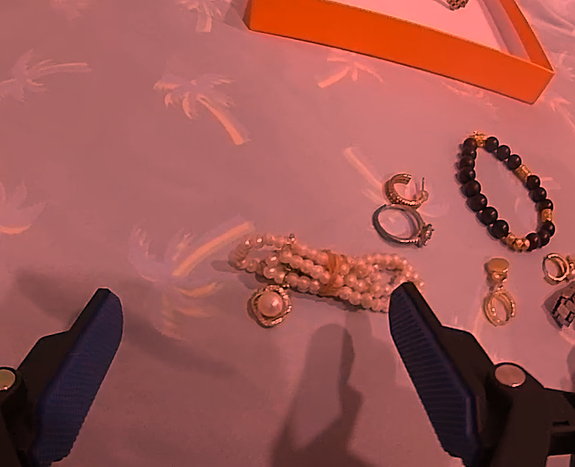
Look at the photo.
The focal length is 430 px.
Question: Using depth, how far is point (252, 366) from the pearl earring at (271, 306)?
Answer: About 2.1 cm.

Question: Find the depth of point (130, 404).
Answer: I'd say 11.4 cm.

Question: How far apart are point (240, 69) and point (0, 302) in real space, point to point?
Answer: Close to 16.1 cm.

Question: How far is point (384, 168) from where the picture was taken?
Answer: Depth: 19.1 cm.

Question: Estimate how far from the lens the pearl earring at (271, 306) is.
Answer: I'd say 14.0 cm.

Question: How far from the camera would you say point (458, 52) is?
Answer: Approximately 23.4 cm.

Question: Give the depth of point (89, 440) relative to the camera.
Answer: I'd say 10.5 cm.

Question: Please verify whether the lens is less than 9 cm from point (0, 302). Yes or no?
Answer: no

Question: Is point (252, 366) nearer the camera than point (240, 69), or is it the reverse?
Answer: The closer one is point (252, 366).

